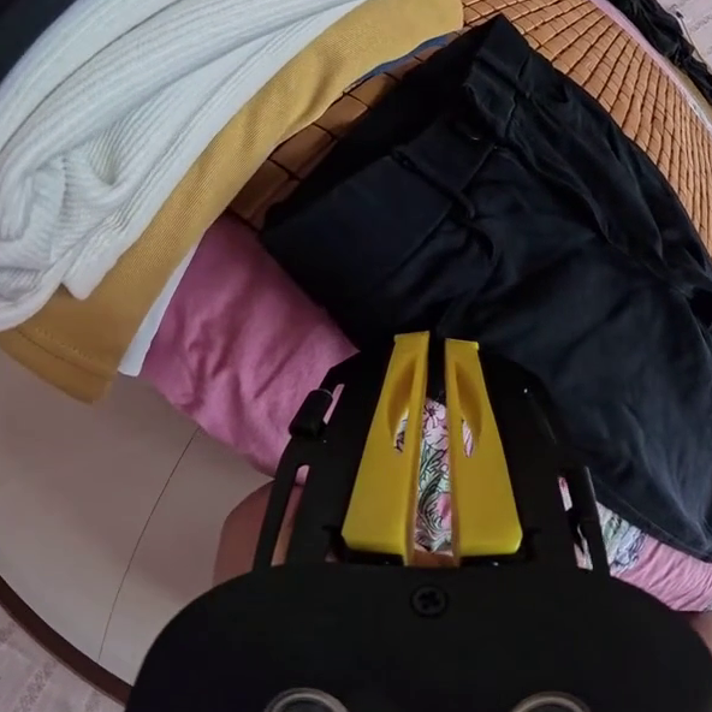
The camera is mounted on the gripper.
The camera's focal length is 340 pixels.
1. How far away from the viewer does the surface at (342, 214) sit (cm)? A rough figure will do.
17 cm
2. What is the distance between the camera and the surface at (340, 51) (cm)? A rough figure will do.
14 cm
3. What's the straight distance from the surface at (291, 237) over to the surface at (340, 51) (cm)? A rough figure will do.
10 cm
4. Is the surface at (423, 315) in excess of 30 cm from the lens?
No
